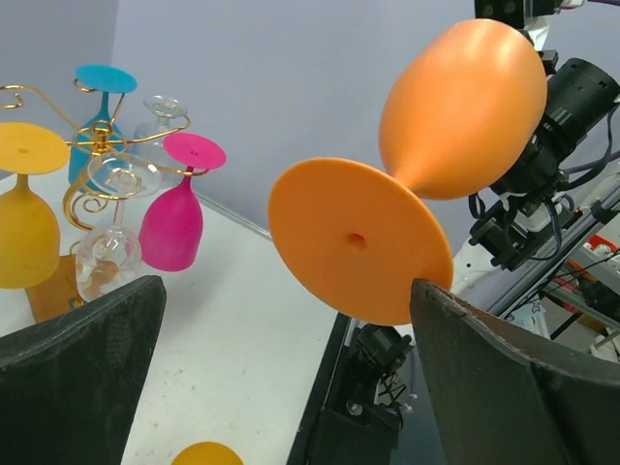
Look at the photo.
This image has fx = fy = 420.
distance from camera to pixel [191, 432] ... 59.2 centimeters
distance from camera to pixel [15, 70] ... 70.9 centimeters
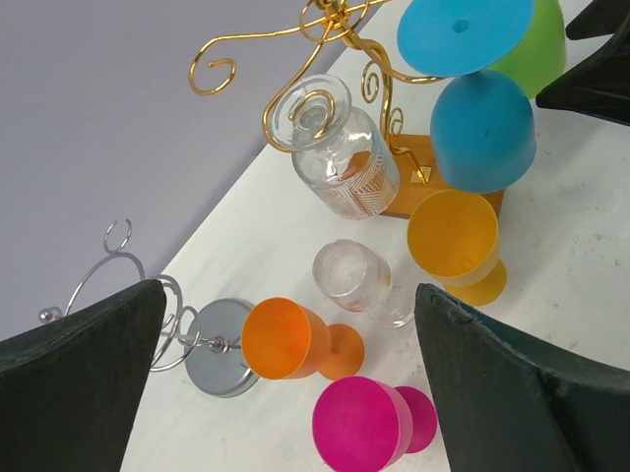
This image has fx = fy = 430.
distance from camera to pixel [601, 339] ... 45.1 centimeters
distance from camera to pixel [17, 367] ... 7.2 centimeters
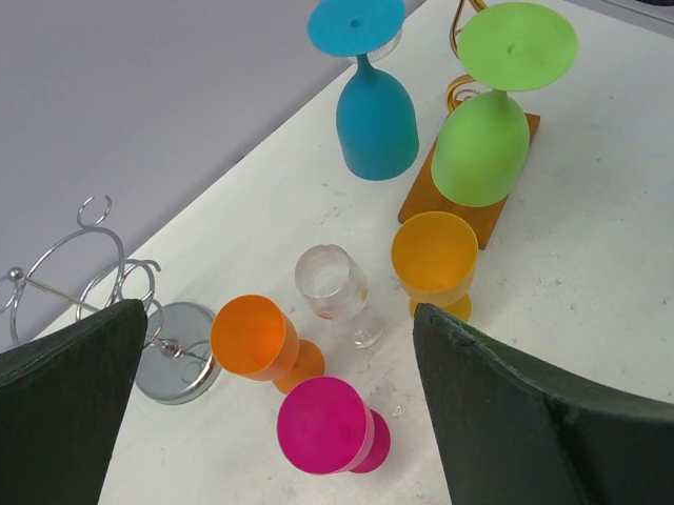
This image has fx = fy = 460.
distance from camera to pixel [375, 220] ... 66.7 centimeters
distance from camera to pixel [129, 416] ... 61.9 centimeters
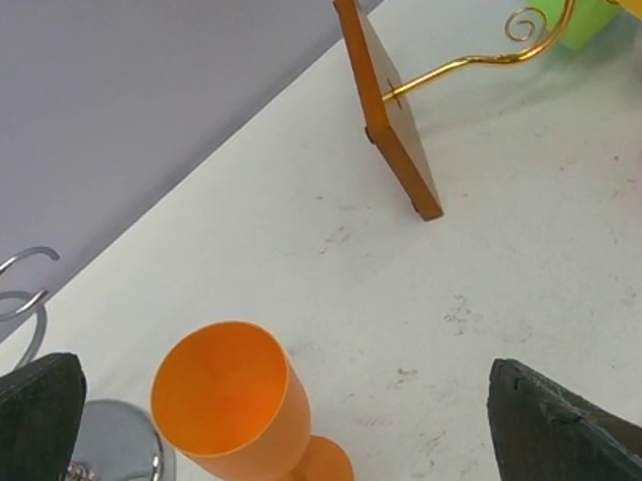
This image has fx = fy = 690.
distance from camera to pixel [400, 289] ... 58.7 centimeters
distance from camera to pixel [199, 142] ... 76.3 centimeters
